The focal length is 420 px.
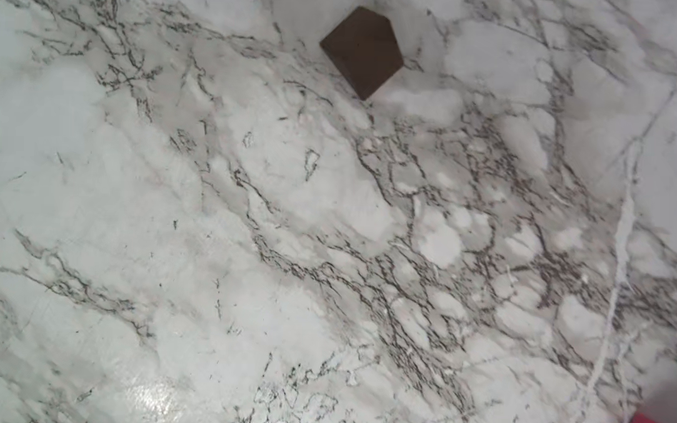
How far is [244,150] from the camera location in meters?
0.236

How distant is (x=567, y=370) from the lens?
0.825 ft

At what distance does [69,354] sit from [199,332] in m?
0.081

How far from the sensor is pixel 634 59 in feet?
0.838

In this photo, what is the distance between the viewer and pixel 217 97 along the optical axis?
0.769 feet

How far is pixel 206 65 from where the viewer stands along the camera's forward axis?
234 millimetres

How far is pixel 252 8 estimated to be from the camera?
0.777 feet

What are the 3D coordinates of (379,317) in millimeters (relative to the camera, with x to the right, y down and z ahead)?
(21, 57, 242)

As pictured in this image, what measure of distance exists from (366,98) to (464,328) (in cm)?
13.2

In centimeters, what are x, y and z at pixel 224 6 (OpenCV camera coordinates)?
(-6.5, -10.7, 23.5)

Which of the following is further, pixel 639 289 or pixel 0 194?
pixel 639 289

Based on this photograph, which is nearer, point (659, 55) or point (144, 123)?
point (144, 123)

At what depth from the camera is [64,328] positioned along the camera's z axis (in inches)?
8.83

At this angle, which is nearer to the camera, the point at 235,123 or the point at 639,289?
the point at 235,123

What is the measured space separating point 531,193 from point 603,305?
69 millimetres

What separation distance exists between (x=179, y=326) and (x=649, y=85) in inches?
11.15

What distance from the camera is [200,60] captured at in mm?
234

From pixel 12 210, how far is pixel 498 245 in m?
0.281

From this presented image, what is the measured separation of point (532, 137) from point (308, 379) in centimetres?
17.5

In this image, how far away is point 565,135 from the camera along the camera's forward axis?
25.2cm

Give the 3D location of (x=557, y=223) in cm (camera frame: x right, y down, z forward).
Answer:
(11.6, 0.7, 25.1)
